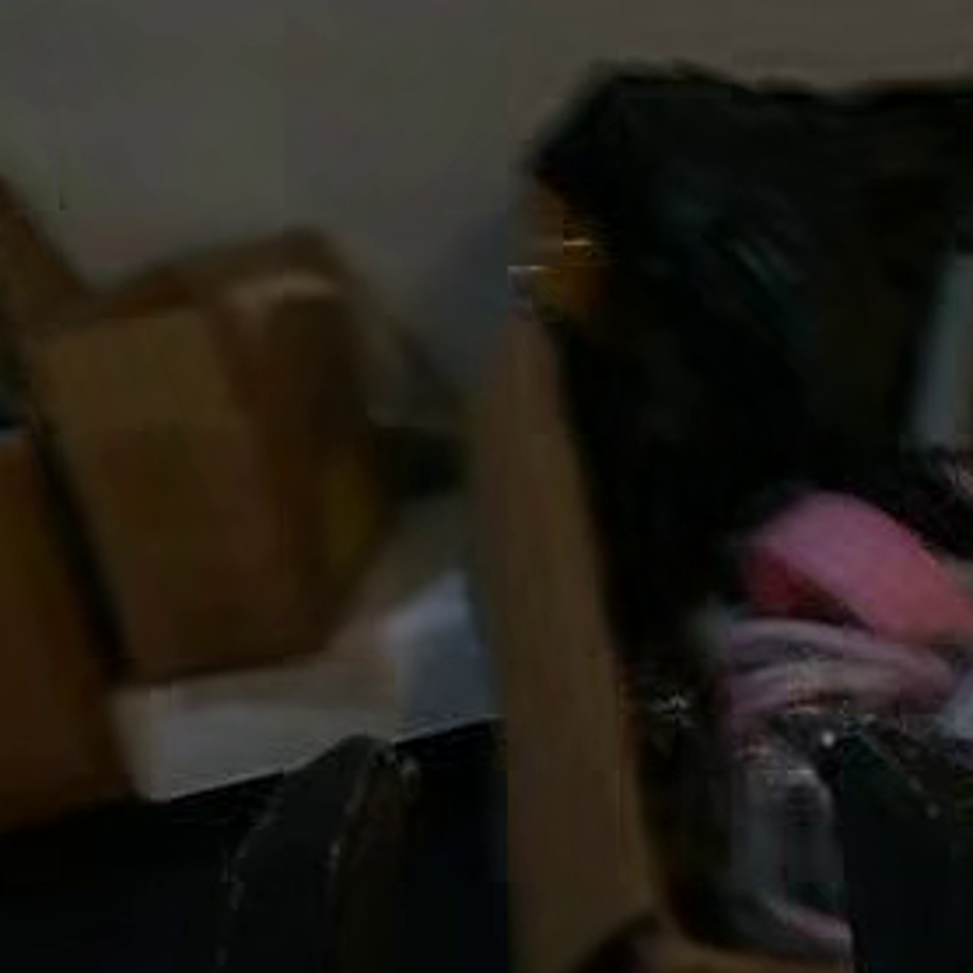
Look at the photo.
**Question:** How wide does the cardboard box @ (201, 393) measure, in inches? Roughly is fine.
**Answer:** ~7 in

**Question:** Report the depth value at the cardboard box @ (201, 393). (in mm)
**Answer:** ~747 mm

